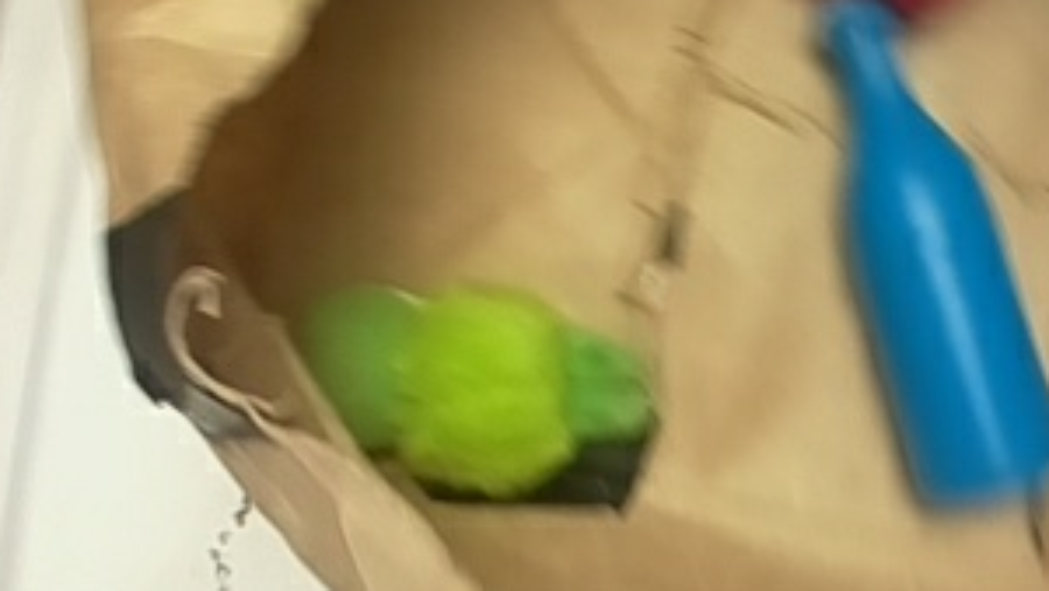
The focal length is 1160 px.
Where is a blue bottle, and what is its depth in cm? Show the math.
Location: (970, 393)
Opposite edges: (855, 270), (995, 226)
Span in the image = √((995 - 855)² + (270 - 226)²) = 147 px
Physical span ≈ 3.1 cm
Depth = focal length × physical span / span in the image = 1160 × 3.1 / 147 = 24.5 cm
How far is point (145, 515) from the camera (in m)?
0.28
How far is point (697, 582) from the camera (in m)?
0.25
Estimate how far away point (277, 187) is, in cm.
27.3
